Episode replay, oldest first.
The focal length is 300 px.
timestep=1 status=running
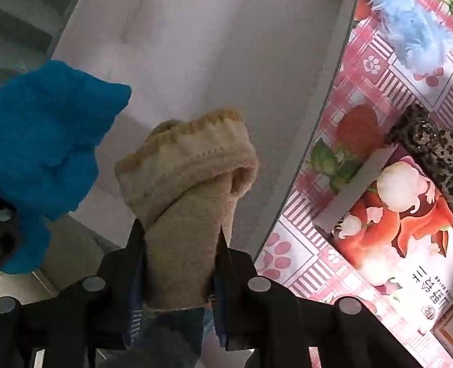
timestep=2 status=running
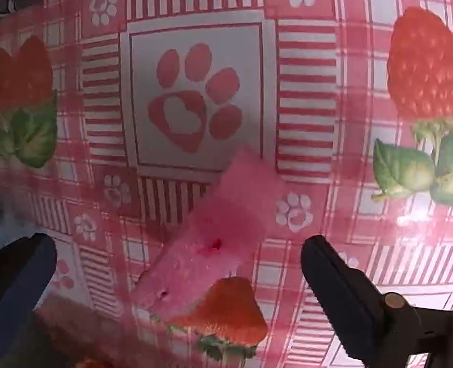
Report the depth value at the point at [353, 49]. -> 0.102 metres
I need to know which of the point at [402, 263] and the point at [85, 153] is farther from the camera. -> the point at [85, 153]
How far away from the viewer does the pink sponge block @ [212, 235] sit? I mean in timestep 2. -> 0.094 metres
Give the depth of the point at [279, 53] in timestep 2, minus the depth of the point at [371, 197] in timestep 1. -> -0.088 metres
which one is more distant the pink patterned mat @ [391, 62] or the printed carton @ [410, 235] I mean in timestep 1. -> the pink patterned mat
